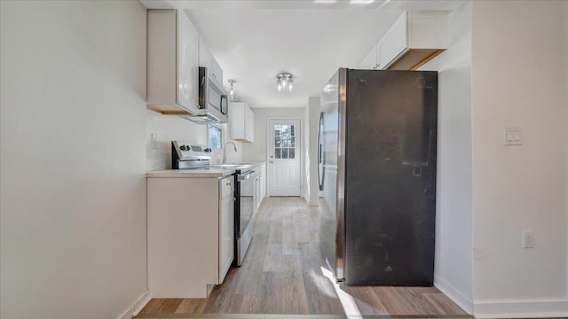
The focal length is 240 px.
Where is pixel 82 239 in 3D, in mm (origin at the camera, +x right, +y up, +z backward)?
(-965, -385, -1156)

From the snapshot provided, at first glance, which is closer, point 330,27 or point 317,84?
point 330,27

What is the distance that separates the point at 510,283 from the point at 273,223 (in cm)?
263

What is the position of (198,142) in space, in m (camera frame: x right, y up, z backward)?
(-1.07, 0.22, -3.01)

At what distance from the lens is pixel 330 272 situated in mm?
2098

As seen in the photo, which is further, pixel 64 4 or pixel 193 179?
pixel 193 179

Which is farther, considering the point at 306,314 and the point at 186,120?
the point at 186,120

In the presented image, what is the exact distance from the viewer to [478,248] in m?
1.56

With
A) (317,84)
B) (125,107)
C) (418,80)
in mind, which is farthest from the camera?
(317,84)

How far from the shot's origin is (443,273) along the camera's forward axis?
1.80 metres

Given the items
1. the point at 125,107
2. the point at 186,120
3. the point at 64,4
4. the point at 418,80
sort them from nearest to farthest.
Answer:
the point at 64,4
the point at 125,107
the point at 418,80
the point at 186,120

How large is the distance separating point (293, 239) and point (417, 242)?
1.44 m

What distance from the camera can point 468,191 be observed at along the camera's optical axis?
1582mm

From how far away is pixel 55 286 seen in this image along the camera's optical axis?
3.36 ft

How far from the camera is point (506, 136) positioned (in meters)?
1.54

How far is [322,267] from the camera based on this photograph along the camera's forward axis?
221 cm

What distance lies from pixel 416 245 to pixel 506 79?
129 centimetres

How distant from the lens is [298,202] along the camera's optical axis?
207 inches

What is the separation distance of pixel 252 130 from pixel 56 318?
4.77 m

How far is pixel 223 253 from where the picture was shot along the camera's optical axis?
5.90 ft

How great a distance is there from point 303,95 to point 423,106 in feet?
9.87

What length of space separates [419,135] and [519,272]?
1.08 meters

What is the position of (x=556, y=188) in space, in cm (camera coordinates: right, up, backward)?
(175, -18, -154)
